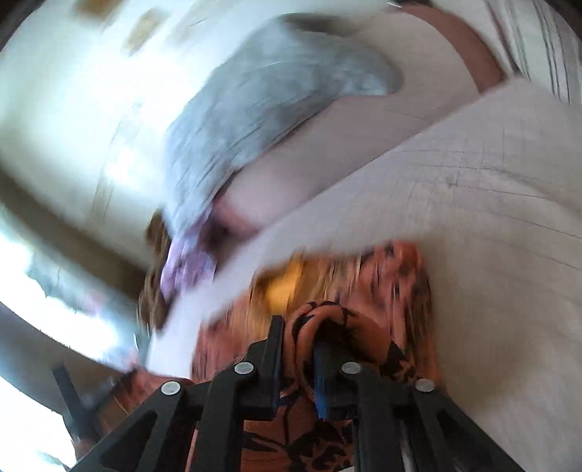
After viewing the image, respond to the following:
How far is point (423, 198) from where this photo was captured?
0.300 meters

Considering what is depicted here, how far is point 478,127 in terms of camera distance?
279 mm

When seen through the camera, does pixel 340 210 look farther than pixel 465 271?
Yes

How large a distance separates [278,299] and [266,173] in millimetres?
283

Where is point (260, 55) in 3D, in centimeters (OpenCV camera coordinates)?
(-6.5, -38.3, 39.8)

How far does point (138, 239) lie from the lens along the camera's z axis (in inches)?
46.37

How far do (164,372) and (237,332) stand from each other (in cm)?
37.1

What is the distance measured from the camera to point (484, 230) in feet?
0.678

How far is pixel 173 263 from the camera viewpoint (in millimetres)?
628

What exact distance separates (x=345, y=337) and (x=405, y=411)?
0.047 metres

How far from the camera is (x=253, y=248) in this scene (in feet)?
1.877

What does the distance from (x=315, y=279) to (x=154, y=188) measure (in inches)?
35.76

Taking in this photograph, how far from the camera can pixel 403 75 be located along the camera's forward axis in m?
0.339

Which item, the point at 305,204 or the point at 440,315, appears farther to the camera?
the point at 305,204

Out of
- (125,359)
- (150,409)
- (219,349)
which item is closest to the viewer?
(150,409)

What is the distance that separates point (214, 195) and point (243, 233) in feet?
0.488

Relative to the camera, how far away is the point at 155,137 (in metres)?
0.752

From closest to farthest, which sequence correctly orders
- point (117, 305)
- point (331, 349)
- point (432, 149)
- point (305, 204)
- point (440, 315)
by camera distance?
point (331, 349), point (440, 315), point (432, 149), point (305, 204), point (117, 305)

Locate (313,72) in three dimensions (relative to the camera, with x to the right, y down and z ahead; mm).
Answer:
(37, -284, 343)

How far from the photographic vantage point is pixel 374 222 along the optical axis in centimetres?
34.5

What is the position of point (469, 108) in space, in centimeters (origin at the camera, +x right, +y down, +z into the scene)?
(33.6, -25.5, 31.7)

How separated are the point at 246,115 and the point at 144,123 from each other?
1.926ft

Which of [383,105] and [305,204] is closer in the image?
[383,105]
